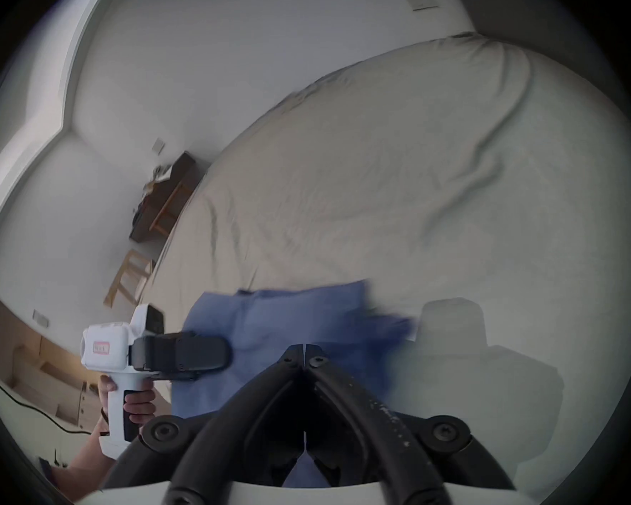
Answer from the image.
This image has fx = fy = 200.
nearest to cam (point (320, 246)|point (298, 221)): point (320, 246)
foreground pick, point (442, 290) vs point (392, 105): point (442, 290)
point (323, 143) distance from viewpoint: 38.8 centimetres
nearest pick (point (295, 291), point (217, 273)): point (295, 291)
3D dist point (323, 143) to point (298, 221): 21.2 centimetres
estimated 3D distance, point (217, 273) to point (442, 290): 36.2 centimetres
